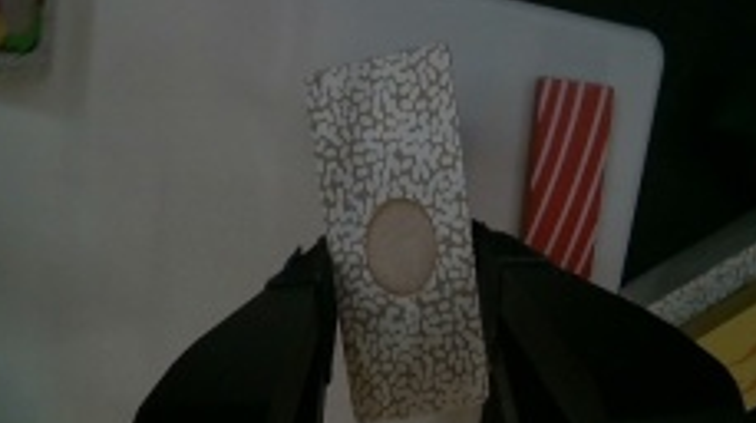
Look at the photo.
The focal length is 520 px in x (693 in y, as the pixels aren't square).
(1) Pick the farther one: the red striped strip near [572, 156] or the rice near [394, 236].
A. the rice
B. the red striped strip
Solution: B. the red striped strip
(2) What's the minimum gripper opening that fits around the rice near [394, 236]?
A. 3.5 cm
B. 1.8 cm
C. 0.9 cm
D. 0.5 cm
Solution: A. 3.5 cm
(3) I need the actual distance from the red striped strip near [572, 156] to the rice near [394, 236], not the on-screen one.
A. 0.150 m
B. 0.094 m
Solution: B. 0.094 m
